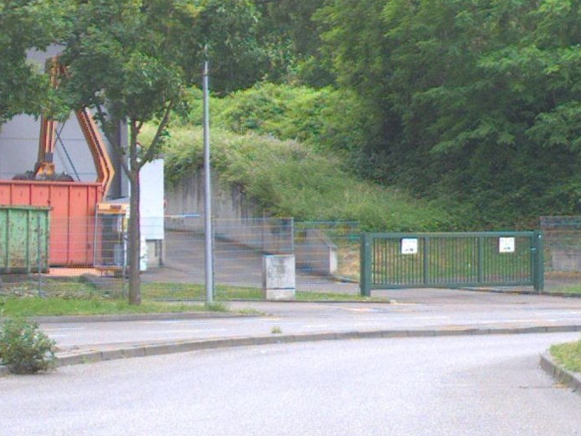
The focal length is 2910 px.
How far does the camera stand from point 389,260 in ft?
248

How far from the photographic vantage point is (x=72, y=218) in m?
72.7

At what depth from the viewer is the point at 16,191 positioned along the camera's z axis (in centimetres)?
7980

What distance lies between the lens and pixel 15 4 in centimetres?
5744

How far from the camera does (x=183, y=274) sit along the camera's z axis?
246ft
